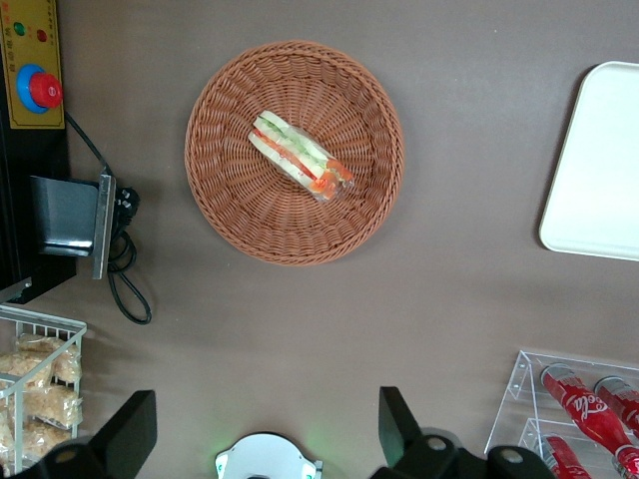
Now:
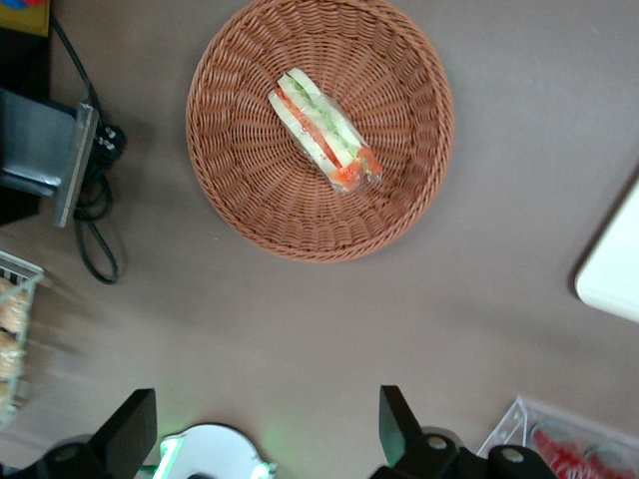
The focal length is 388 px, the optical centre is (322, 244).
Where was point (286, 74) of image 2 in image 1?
[258, 116]
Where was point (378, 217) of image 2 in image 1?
[359, 215]
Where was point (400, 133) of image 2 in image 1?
[361, 143]
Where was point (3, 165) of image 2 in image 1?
[44, 238]
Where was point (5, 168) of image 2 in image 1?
[45, 240]
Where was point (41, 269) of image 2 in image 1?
[84, 324]
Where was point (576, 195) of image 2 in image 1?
[519, 162]
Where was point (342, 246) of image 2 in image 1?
[335, 246]
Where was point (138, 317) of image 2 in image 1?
[174, 349]
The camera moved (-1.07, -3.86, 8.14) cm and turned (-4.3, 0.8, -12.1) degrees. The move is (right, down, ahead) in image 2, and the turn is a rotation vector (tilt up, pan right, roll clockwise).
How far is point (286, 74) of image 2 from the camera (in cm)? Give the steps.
Match in image 1: (258, 116)
Lens distortion: small
Without the rotation = (258, 116) rotated by (4.3, -0.8, 12.1) degrees = (283, 71)
Disparity in x = 283 - 286 = -3 px, too small to triangulate
Depth ~ 43.5 cm
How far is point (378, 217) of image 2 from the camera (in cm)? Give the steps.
Match in image 1: (359, 215)
Lens distortion: small
Without the rotation = (359, 215) rotated by (4.3, -0.8, 12.1) degrees = (362, 194)
Disparity in y = 194 - 217 = -23 px
Pixels from centre = 194 - 244 = -50 px
Depth = (focal length * move down - pixels from centre * move ahead) / disparity = (388 * (-3.86) - (-50) * 8.14) / (-23) = (-1497.68 - (-407)) / (-23) = -1090.68 / (-23) = 47.4 cm
